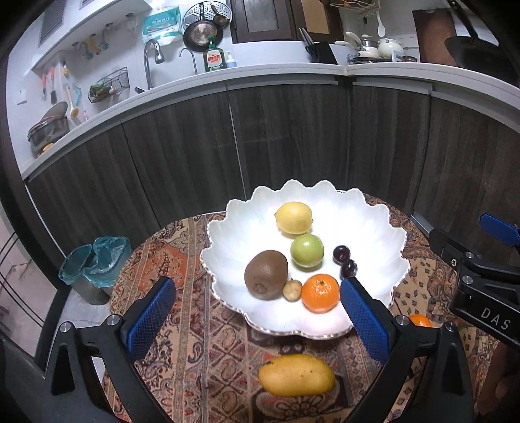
Please state whether the yellow fruit near <291, 375> is down or up from the kiwi in the image frame.
down
Quick one: the green round fruit near <307, 250> wider than 100 millimeters? (yes/no)
no
To get to the green round fruit near <307, 250>, what vertical direction in the photo does the yellow fruit near <291, 375> need to move in?
up
The kiwi is where the yellow fruit near <291, 375> needs to go. Does it have to move closer to the camera or farther from the camera?
farther
Is the kiwi too wide for a parallel gripper with a 80 millimeters stroke? (yes/no)
no
In this wrist-camera image, is the green round fruit near <307, 250> farther from the camera than the yellow fruit near <291, 375> or closer to it?
farther
